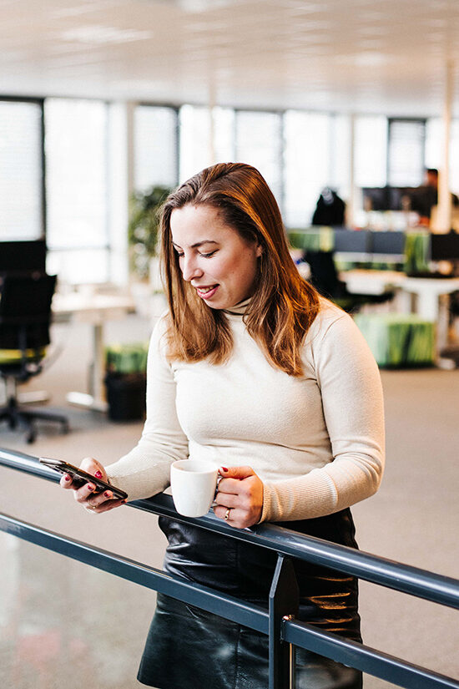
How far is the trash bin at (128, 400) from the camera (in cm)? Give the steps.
Opposite edges: (125, 373), (125, 422)
Real size: about 33.5 cm
Apparent size = 422 - 373 = 49 px
Focal length: about 930 px
Distance = focal length * real size / apparent size = 930 * 33.5 / 49 = 635.8 cm
